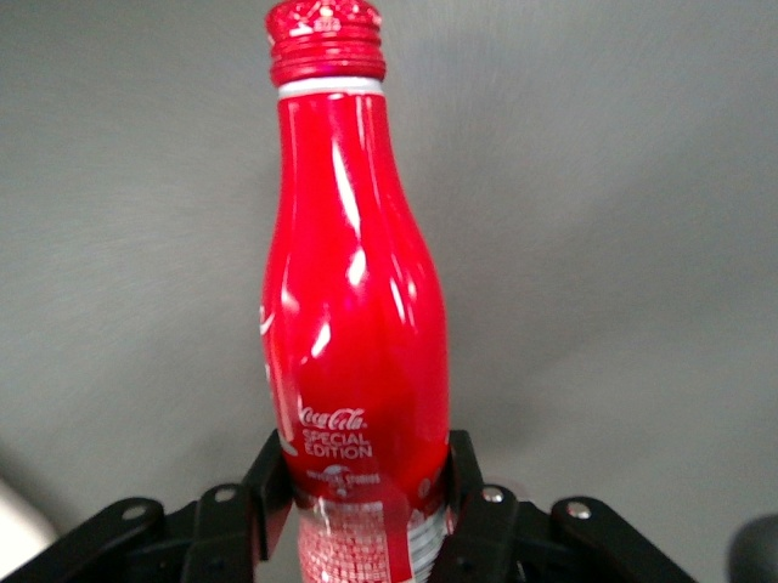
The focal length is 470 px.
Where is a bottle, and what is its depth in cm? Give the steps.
Pixel: (353, 315)
Edge pixels: (262, 295), (439, 287)
Size in pixels = sqrt((439 - 262)^2 + (295 - 287)^2) = 177 px
Real size ≈ 4.4 cm
Distance = focal length * real size / size in pixels = 470 * 4.4 / 177 = 11.7 cm
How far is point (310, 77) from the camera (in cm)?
10.3
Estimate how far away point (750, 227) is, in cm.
20.9
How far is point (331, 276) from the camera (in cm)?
10.8
